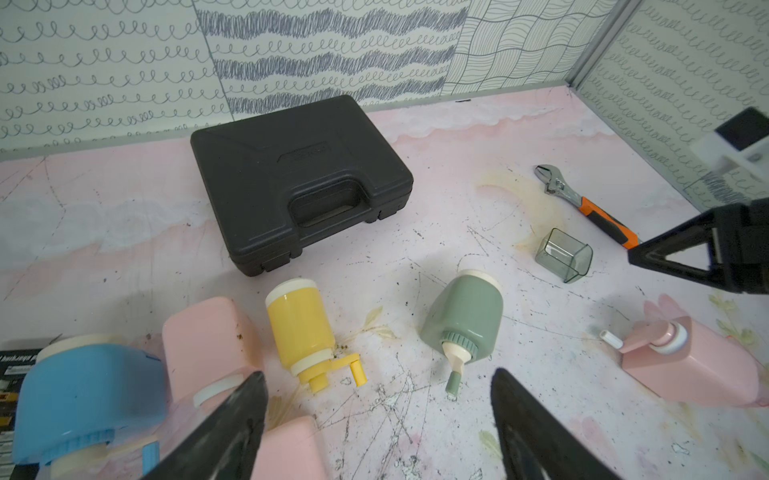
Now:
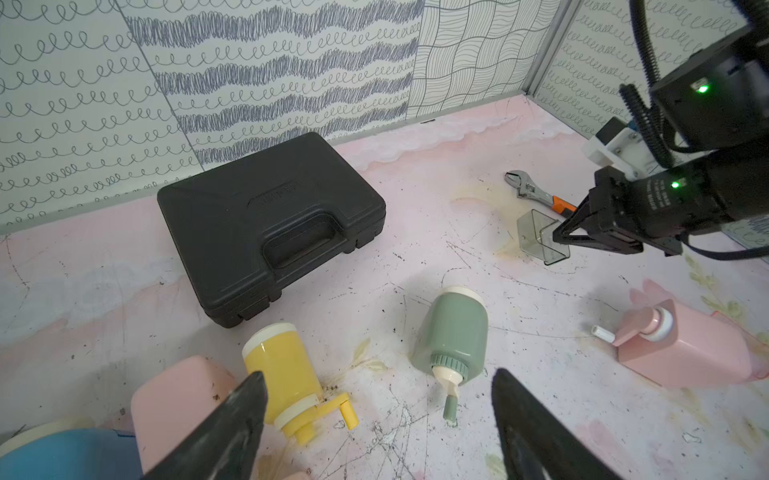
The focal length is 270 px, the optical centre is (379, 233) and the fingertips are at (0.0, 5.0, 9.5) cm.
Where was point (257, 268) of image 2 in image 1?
[283, 223]
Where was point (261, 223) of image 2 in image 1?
[290, 180]
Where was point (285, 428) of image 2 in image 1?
[301, 375]
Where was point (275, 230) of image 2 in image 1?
[303, 189]
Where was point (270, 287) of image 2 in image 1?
[294, 244]
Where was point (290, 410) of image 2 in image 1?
[307, 359]
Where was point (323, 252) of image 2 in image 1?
[347, 218]
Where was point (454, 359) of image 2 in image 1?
[466, 338]
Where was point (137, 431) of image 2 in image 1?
[167, 356]
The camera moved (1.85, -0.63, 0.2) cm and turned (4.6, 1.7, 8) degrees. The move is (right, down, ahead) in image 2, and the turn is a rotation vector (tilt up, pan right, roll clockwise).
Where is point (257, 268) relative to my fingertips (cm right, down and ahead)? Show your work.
Match in image 1: (283, 223)
Lens distortion: small
With the camera's turn undone = (283, 223) rotated by (-4.6, -1.7, -8) degrees = (275, 259)
Disparity in x = 275 − 257 = 18 px
Pixels from centre = 275 − 379 = -104 px
Depth = (focal length × move right − pixels from centre × move ahead) ÷ disparity = (270 × 1.85 − (-104) × 0.2) ÷ 18 = (499.5 − (-20.8)) ÷ 18 = 520.3 ÷ 18 = 28.9 cm
Right of the camera ≈ -13.1 cm
Down from the camera ≈ 3.6 cm
From the fingertips = (right, down, depth) − fingertips = (-13.1, 3.6, 28.9) − (0.0, 5.0, 9.5) = (-13.1, -1.4, 19.4) cm
Between the fingers? no
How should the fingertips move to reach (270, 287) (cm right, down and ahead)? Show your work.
Match in image 1: (294, 244)
Lens distortion: small
With the camera's turn undone = (294, 244) rotated by (-4.6, -1.7, -8) degrees = (288, 279)
Disparity in x = 288 − 270 = 18 px
Pixels from centre = 288 − 379 = -91 px
Depth = (focal length × move right − pixels from centre × move ahead) ÷ disparity = (270 × 1.85 − (-91) × 0.2) ÷ 18 = (499.5 − (-18.2)) ÷ 18 = 517.7 ÷ 18 = 28.8 cm
Right of the camera ≈ -11.6 cm
Down from the camera ≈ 5.5 cm
From the fingertips = (right, down, depth) − fingertips = (-11.6, 5.5, 28.8) − (0.0, 5.0, 9.5) = (-11.6, 0.5, 19.3) cm
Between the fingers? no
